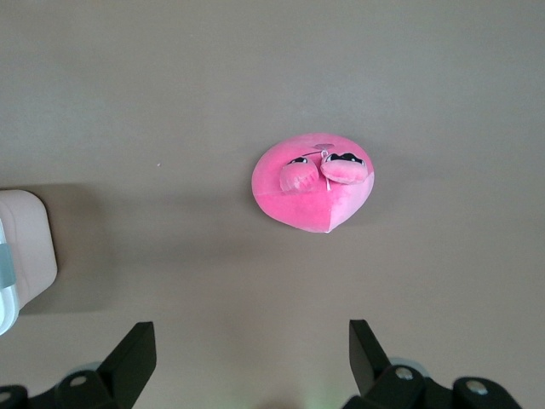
the toy @ (312,179) left-right relation to gripper: right
